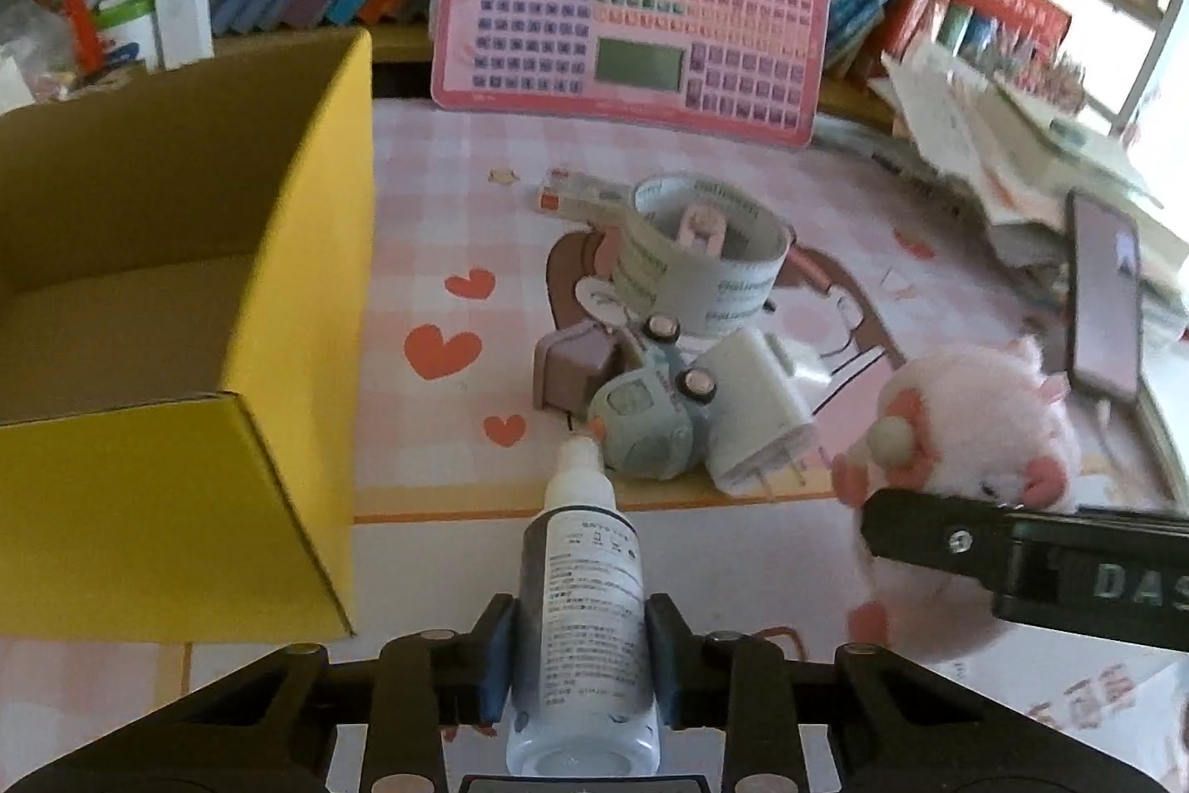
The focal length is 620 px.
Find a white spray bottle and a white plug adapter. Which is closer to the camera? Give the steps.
White spray bottle: at (586, 617), depth ≈ 12.8 cm
White plug adapter: at (760, 409), depth ≈ 22.2 cm
Comparison: 12.8 < 22.2
Answer: white spray bottle
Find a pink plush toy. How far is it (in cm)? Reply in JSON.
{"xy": [976, 426], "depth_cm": 12.9}
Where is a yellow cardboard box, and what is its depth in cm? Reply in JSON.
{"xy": [170, 301], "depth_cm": 26.0}
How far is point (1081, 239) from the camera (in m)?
0.33
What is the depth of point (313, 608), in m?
0.16
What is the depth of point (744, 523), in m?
0.24
